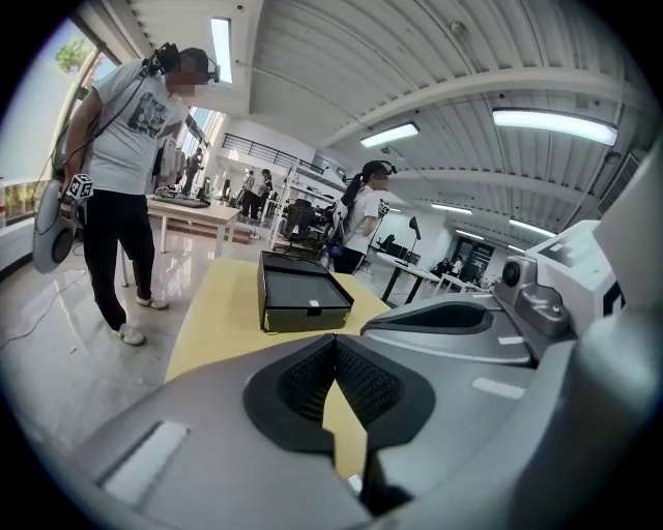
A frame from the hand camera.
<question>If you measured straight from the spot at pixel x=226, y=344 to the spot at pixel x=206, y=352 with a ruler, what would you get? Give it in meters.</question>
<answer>0.187 m</answer>
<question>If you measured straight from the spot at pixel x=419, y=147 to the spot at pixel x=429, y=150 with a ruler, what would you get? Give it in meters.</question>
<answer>0.919 m</answer>
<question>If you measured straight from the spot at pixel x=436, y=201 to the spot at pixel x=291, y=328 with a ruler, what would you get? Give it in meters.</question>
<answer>23.771 m</answer>
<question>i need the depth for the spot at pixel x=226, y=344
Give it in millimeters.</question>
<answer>1110 mm</answer>
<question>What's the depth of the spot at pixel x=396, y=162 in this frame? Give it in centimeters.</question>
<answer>1368.1 cm</answer>
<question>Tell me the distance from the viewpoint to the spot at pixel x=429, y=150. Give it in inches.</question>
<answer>403.9 in</answer>
